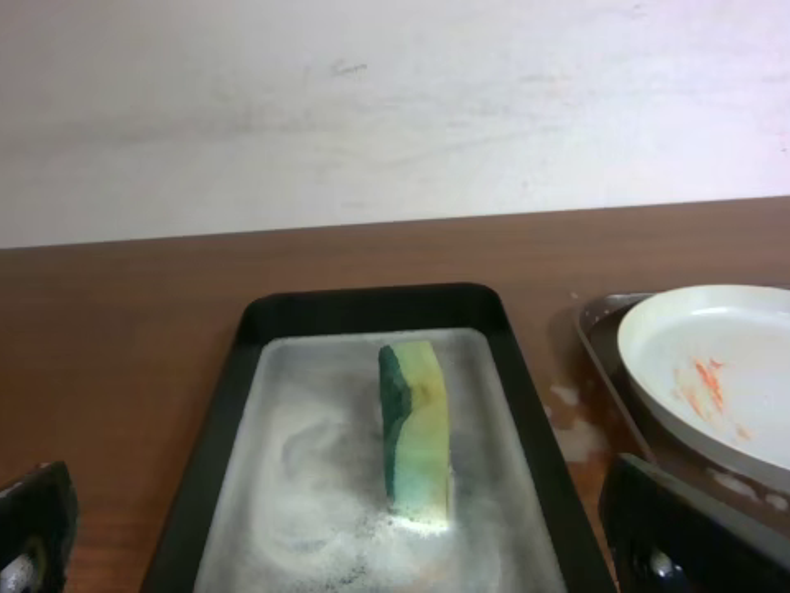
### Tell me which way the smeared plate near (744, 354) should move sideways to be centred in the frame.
left

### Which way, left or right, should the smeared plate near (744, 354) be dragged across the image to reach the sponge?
left

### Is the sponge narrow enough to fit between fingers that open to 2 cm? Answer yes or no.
no

